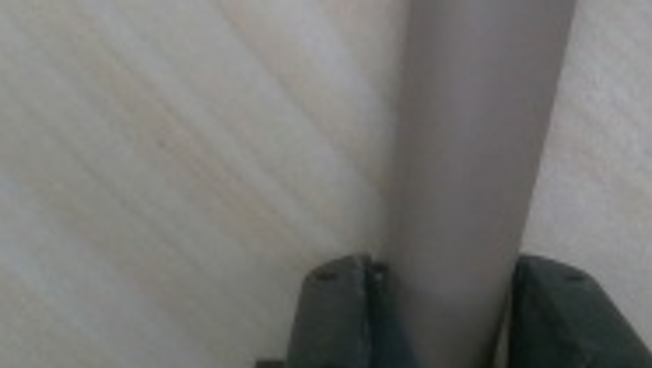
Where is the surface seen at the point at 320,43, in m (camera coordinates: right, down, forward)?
(-0.001, -0.021, 0.120)

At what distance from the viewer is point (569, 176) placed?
118 mm

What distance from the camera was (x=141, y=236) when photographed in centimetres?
12.0

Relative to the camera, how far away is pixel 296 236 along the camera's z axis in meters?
0.119

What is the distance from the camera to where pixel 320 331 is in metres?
0.079

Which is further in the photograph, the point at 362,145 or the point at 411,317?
the point at 362,145

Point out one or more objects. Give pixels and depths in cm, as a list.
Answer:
- rod [481, 71]: 8.7 cm

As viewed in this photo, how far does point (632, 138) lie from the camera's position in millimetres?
118

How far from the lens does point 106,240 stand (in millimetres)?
120

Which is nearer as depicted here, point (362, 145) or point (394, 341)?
point (394, 341)

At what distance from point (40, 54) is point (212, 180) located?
0.106ft

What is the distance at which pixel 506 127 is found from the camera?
0.088 m

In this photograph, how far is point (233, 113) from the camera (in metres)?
0.120

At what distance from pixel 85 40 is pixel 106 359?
49mm

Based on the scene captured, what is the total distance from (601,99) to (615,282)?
0.029m

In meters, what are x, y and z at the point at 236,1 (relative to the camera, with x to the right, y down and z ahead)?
(-0.013, -0.027, 0.121)
